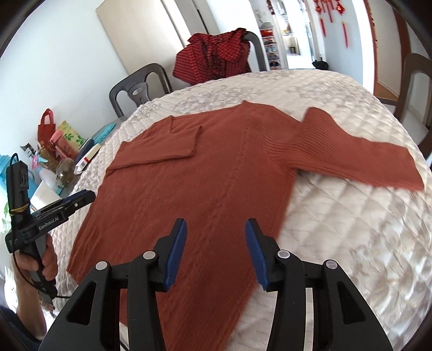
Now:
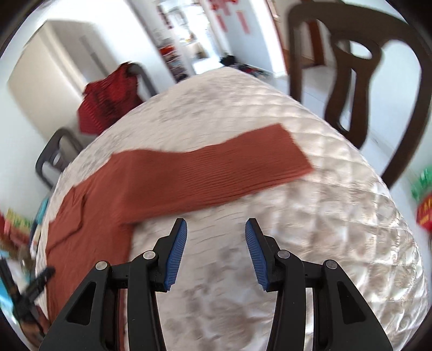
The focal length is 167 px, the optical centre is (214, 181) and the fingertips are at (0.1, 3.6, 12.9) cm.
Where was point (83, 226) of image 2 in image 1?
[196, 154]
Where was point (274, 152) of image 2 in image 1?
[407, 167]
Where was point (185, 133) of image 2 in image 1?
[334, 117]
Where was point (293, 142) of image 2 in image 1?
[415, 167]
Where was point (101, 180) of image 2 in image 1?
[230, 120]
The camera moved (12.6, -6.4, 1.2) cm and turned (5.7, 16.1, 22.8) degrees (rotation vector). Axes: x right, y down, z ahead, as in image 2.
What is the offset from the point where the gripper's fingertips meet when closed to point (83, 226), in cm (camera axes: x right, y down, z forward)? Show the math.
Match in image 1: (196, 154)
Lens distortion: too large to triangulate
Depth: about 20.8 cm
Right of the camera: about -22.2 cm
Down from the camera: about 7.5 cm
From the fingertips = (right, down, depth) - fingertips = (-22.2, 7.5, 20.8) - (0.1, 3.6, 12.9) = (-22.3, 3.9, 7.9) cm
Between the fingers? no
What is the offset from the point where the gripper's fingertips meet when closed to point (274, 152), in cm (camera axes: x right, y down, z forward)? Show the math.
Match in image 1: (407, 167)
Lens distortion: too large to triangulate
Depth: about 15.1 cm
Right of the camera: about 5.7 cm
Down from the camera: about -2.8 cm
From the fingertips = (right, down, depth) - fingertips = (5.7, -2.8, 15.1) - (0.1, 3.6, 12.9) = (5.6, -6.4, 2.2) cm
Between the fingers? no
